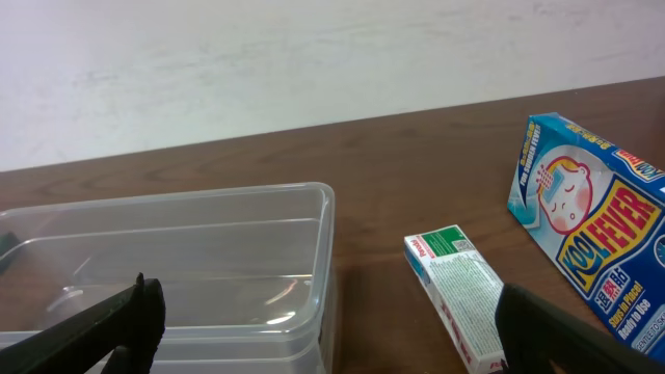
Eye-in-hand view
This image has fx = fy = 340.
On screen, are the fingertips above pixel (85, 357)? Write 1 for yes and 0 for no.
1

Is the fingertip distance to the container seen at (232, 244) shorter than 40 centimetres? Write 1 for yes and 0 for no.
1

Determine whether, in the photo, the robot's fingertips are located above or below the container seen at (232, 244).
below

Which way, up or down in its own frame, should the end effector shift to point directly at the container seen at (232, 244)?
down

